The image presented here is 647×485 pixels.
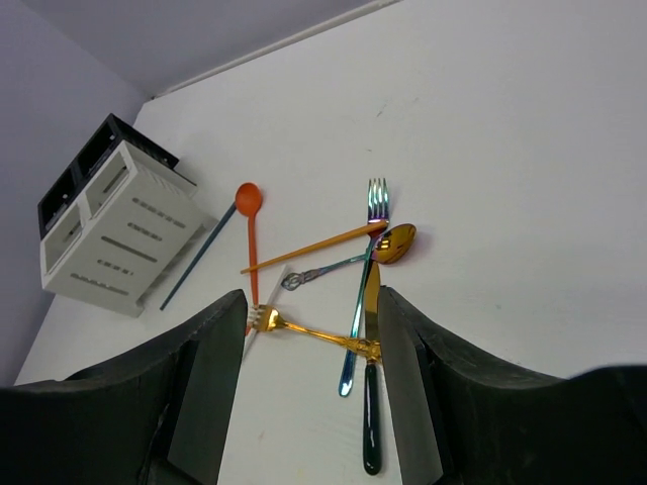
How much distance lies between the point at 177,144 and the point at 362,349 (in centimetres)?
55.5

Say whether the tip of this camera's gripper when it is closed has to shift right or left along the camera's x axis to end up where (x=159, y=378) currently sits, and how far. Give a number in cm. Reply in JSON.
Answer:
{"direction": "left", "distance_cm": 2.5}

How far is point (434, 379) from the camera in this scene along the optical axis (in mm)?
75

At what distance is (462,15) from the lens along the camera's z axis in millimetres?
462

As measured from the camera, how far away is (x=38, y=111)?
2.475 ft

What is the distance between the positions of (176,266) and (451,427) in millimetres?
552

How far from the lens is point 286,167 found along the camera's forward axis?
0.523m

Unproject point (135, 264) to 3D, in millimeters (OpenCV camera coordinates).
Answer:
(-249, 24, 523)

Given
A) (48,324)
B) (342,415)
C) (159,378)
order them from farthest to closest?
(48,324) > (342,415) > (159,378)

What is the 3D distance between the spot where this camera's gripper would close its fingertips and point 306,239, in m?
0.300

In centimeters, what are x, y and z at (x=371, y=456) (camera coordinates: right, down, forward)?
(3.5, 16.2, 30.6)

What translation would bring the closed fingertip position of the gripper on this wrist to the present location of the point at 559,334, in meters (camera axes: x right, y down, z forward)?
(0.169, 0.043, 0.128)

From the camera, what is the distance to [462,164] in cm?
37.8

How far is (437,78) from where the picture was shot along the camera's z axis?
443 millimetres

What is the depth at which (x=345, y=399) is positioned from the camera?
34.6cm

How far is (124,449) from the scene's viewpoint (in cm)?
6.0

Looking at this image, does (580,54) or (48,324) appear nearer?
(580,54)

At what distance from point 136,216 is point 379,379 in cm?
34.9

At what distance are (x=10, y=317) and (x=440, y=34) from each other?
0.846 meters

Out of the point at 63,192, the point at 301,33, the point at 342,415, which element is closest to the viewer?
the point at 342,415

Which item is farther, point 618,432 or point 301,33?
point 301,33

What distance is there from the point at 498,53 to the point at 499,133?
106mm

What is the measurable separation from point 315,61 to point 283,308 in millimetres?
381

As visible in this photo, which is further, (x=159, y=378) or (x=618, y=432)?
(x=159, y=378)

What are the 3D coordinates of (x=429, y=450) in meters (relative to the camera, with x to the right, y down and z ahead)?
(0.020, 0.040, 0.078)

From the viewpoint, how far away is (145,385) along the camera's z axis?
0.067 meters

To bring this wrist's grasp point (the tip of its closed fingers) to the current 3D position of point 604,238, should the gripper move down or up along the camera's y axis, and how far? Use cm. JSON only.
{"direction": "up", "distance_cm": 2.4}
